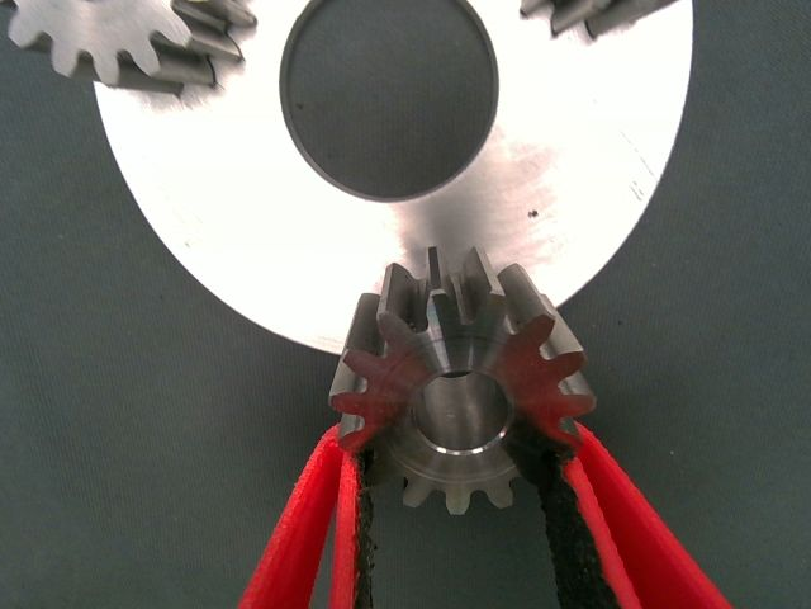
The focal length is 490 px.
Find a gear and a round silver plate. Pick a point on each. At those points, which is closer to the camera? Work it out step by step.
Gear: pixel (460, 355), depth ≈ 7.4 cm
Round silver plate: pixel (555, 189), depth ≈ 11.8 cm
Compare the depths: 7.4 < 11.8
Closer to the camera: gear
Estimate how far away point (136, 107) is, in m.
0.113
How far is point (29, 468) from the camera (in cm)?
15.9
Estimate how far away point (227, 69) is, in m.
0.110
